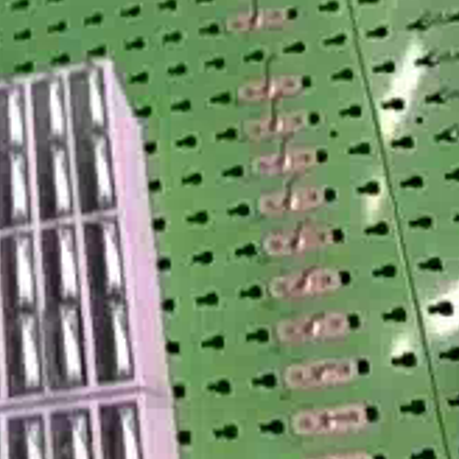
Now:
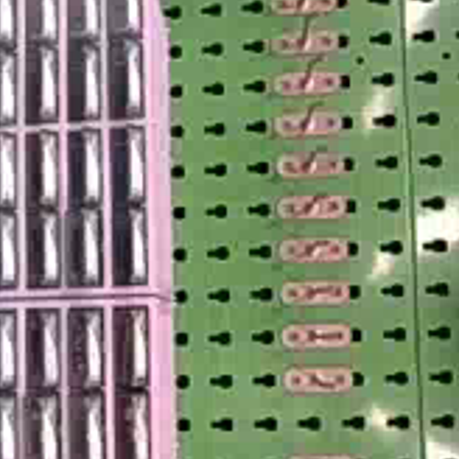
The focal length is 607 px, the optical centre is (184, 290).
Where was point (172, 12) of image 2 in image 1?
[143, 112]
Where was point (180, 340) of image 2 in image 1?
[183, 439]
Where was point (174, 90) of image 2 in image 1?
[153, 185]
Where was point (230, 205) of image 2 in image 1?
[221, 292]
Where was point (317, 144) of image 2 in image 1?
[302, 219]
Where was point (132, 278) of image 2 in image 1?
[117, 373]
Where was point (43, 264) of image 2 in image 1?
[23, 368]
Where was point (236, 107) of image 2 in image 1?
[216, 194]
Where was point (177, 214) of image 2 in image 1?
[167, 306]
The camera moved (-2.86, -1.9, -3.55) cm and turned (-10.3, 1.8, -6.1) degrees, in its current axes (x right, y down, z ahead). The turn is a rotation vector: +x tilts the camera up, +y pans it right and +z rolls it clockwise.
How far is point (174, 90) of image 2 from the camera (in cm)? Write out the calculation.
Match in image 1: (153, 185)
Lens distortion: small
With the camera's turn undone = (153, 185) rotated by (10.3, -1.8, 6.1) degrees = (150, 64)
Parallax in y = 64 − 90 = -26 px
Pixels from centre = 64 − 290 = -226 px
Depth = (focal length × move down − pixels from centre × move ahead) ÷ parallax = (607 × (-1.9) − (-226) × (-3.55)) ÷ (-26) = (-1153.3 − 802.3) ÷ (-26) = -1955.6 ÷ (-26) = 75.2 cm
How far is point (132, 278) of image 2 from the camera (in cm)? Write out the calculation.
Match in image 1: (117, 373)
Lens distortion: small
With the camera's turn undone = (117, 373) rotated by (10.3, -1.8, 6.1) degrees = (96, 255)
Parallax in x = 96 − 132 = -36 px
Pixels from centre = 96 − 184 = -88 px
Depth = (focal length × move right − pixels from centre × move ahead) ÷ parallax = (607 × (-2.86) − (-88) × (-3.55)) ÷ (-36) = (-1736.02 − 312.4) ÷ (-36) = -2048.42 ÷ (-36) = 56.9 cm
